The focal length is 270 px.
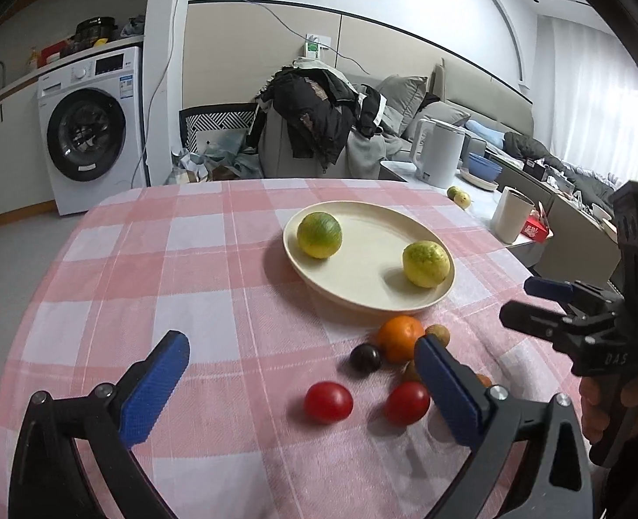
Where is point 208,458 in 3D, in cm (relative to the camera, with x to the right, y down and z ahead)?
(-7.1, 13.4, 13.3)

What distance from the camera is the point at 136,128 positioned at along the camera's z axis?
993 millimetres

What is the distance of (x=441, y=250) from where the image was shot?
27.3 cm

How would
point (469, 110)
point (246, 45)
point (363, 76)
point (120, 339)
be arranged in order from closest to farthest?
point (120, 339)
point (246, 45)
point (363, 76)
point (469, 110)

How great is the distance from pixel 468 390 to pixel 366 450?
0.417 ft

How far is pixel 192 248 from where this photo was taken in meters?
0.303

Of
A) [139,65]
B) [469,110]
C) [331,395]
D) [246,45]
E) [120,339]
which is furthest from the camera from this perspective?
[469,110]

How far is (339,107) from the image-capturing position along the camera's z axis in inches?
43.50

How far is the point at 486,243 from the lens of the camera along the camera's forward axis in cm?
40.6

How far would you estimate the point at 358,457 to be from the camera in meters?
0.149

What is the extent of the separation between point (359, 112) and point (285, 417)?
4.485ft

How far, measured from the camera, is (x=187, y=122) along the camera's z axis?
149.6 cm

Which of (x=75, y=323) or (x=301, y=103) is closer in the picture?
(x=75, y=323)

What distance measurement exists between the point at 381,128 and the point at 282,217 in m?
1.147

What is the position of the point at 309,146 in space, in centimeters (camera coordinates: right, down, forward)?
(-3.7, -47.9, 107.5)

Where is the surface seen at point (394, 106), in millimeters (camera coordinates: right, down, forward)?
(471, -925, 1407)

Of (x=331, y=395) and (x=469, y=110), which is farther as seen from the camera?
(x=469, y=110)

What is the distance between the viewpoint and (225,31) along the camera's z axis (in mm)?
1239

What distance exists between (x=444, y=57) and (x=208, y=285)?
109.49 inches

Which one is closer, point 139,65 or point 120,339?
point 120,339

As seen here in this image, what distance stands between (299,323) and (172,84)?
5.024 ft

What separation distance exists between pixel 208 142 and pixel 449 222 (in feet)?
5.669

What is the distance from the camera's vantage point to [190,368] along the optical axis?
0.185 meters
